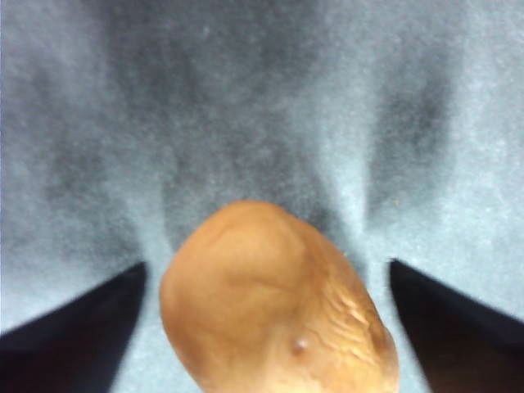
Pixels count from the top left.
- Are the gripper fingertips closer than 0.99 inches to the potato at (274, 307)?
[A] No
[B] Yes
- [A]
